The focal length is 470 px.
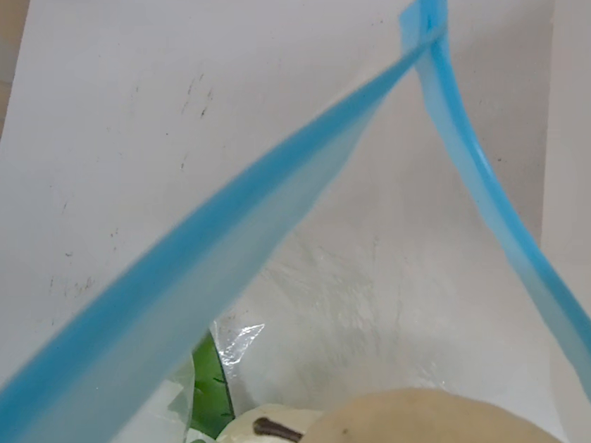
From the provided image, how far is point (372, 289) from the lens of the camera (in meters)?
0.284

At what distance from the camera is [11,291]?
1.848 ft

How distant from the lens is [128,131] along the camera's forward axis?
0.496m

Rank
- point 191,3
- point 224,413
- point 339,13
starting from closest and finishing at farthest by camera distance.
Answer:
point 224,413 < point 339,13 < point 191,3

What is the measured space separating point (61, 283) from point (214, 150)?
20.1 centimetres

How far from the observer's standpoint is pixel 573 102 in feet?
0.420

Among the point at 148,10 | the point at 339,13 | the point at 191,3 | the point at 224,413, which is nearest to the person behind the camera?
the point at 224,413

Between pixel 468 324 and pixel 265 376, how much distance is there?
14.6cm

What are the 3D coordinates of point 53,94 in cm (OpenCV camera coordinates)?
(-22.5, -11.5, 60.1)

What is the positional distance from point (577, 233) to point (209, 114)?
0.348m

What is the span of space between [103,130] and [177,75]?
99 mm

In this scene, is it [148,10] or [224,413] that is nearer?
[224,413]

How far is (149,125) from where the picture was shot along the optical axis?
0.478 metres

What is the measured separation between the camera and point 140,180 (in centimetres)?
46.7

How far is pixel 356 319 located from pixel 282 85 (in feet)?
0.587

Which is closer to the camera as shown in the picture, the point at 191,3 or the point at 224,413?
the point at 224,413

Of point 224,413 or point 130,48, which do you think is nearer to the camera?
point 224,413

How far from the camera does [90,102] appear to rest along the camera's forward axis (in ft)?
1.808

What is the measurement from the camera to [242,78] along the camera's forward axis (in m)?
0.411

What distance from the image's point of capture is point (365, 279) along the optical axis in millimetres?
289

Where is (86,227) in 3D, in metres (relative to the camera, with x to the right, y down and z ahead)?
(-0.171, 0.010, 0.503)

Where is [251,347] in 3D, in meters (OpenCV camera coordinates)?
(-0.026, 0.080, 0.339)

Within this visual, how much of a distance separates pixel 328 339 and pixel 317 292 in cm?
3.0
